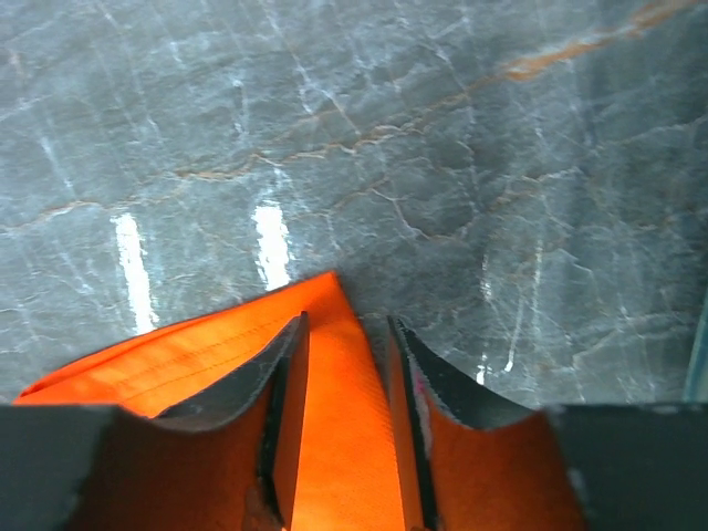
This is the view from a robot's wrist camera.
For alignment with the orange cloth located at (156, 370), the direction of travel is left.
